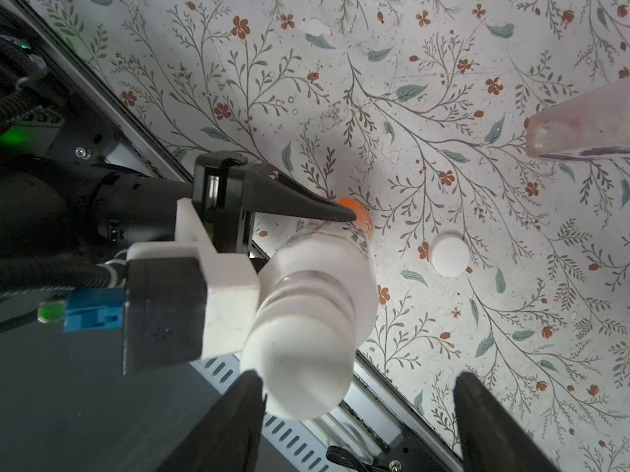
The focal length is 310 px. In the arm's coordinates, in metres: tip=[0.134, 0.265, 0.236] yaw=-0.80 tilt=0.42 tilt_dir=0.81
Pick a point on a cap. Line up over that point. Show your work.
Cap: pixel (298, 371)
Spot straight below the gripper: (360, 374)
Gap right in the image: about -0.021 m
Gap up in the image: about 0.002 m
Image right, in the arm's axes = (cos(yaw), sin(yaw)) = (cos(-0.80), sin(-0.80)) = (0.697, -0.717)
Image up, in the arm's axes = (-sin(yaw), cos(yaw)) = (0.717, 0.697)
Move = gap right * image right + gap up * image up = -0.021 * (0.697, -0.717) + 0.002 * (0.717, 0.697) = (-0.013, 0.016) m
Goal = tip + move = (0.134, 0.265) + (-0.013, 0.016) = (0.121, 0.281) m
Length of the move = sqrt((-0.013)^2 + 0.016^2) = 0.021 m
Lined up before the move (within 0.02 m)? 0.021 >= 0.02, so no
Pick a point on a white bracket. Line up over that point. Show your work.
White bracket: pixel (227, 280)
Spot straight below the gripper: (360, 374)
Gap right in the image: about -0.052 m
Gap up in the image: about 0.025 m
Image right, in the arm's axes = (cos(yaw), sin(yaw)) = (cos(-0.80), sin(-0.80)) = (0.697, -0.717)
Image up, in the arm's axes = (-sin(yaw), cos(yaw)) = (0.717, 0.697)
Move = gap right * image right + gap up * image up = -0.052 * (0.697, -0.717) + 0.025 * (0.717, 0.697) = (-0.018, 0.055) m
Goal = tip + move = (0.134, 0.265) + (-0.018, 0.055) = (0.116, 0.320) m
Length of the move = sqrt((-0.018)^2 + 0.055^2) = 0.058 m
Lined up before the move (within 0.02 m)? 0.058 >= 0.02, so no
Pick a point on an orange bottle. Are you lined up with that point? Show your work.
Orange bottle: pixel (322, 276)
Spot straight below the gripper: (360, 374)
Gap right in the image: about -0.017 m
Gap up in the image: about 0.026 m
Image right, in the arm's axes = (cos(yaw), sin(yaw)) = (cos(-0.80), sin(-0.80)) = (0.697, -0.717)
Image up, in the arm's axes = (-sin(yaw), cos(yaw)) = (0.717, 0.697)
Move = gap right * image right + gap up * image up = -0.017 * (0.697, -0.717) + 0.026 * (0.717, 0.697) = (0.007, 0.030) m
Goal = tip + move = (0.134, 0.265) + (0.007, 0.030) = (0.141, 0.295) m
Length of the move = sqrt(0.007^2 + 0.030^2) = 0.031 m
Lined up (within 0.02 m)? 0.031 >= 0.02, so no
